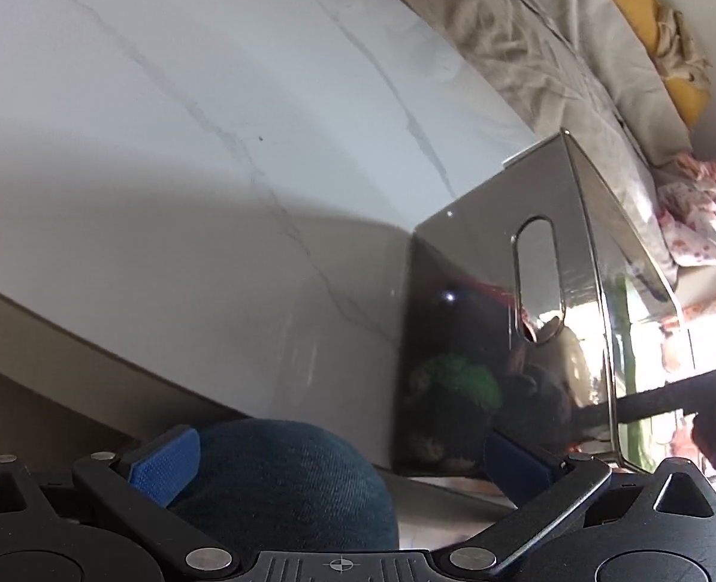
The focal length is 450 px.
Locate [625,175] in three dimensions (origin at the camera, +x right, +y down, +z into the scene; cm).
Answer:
(80.6, -35.8, 116.7)

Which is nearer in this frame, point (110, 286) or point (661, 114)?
point (110, 286)

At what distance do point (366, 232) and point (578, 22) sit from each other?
156.6 centimetres

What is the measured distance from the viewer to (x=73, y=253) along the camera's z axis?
180mm

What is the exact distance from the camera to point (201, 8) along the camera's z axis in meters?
0.29

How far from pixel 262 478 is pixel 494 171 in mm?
473

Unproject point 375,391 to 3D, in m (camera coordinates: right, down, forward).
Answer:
(0.011, 0.062, 0.280)

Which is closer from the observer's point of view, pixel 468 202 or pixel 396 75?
pixel 468 202

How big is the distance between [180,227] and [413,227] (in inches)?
7.81

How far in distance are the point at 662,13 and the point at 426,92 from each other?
63.10 inches

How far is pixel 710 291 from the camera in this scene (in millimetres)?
1365

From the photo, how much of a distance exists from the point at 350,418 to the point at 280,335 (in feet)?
0.21

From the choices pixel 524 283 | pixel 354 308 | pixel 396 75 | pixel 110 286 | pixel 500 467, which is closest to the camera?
pixel 500 467

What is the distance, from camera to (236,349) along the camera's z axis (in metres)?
0.23

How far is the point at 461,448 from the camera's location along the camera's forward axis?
0.22 m

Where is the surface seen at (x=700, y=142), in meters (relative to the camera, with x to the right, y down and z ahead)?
(1.653, -0.743, 1.632)

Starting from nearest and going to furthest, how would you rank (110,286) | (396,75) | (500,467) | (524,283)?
1. (500,467)
2. (110,286)
3. (524,283)
4. (396,75)

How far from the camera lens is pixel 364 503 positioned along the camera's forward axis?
0.17 metres

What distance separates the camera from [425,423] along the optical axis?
0.844 ft

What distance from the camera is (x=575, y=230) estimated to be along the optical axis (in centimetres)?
21.1

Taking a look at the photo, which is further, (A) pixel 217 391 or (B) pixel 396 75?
(B) pixel 396 75

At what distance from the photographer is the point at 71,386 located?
0.620 ft

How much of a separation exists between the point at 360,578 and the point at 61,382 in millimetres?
195
